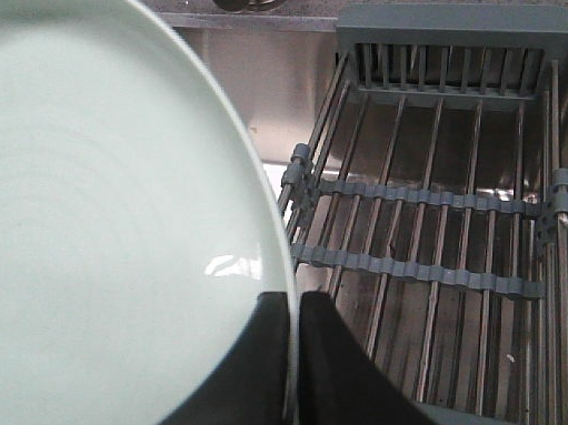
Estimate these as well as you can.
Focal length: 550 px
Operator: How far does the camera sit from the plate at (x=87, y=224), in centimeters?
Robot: 15.2 centimeters.
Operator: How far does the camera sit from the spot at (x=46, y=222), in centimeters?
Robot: 15.5 centimeters.
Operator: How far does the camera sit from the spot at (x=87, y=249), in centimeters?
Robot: 15.2 centimeters.
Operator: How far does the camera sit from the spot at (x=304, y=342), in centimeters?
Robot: 10.0 centimeters.
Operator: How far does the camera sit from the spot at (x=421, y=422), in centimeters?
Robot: 7.1 centimeters.
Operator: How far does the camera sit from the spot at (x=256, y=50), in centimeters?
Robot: 52.7 centimeters.
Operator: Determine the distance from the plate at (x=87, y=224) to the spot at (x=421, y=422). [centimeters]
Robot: 11.0 centimeters.
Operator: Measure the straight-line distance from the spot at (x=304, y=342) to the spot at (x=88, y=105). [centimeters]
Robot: 9.5 centimeters.
